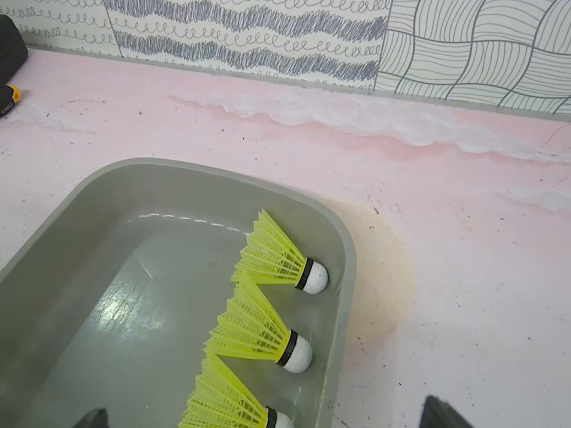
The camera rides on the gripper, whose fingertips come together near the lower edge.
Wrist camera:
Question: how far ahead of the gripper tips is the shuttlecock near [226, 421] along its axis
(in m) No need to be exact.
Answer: 0.09

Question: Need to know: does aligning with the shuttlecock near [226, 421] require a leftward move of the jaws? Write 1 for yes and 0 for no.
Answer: 1

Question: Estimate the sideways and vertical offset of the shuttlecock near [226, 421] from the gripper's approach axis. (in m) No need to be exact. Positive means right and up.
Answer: (-0.02, -0.12)

